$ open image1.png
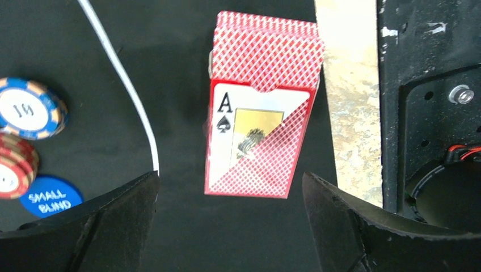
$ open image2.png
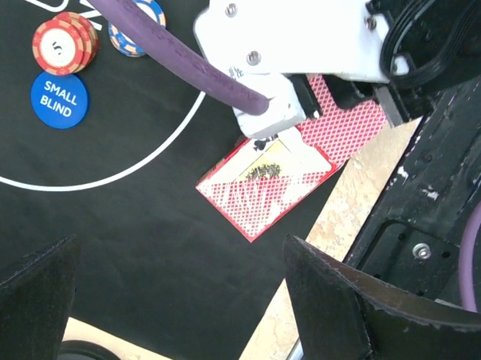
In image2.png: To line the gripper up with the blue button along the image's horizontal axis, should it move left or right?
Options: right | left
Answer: left
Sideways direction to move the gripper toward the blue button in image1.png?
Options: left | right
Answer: left
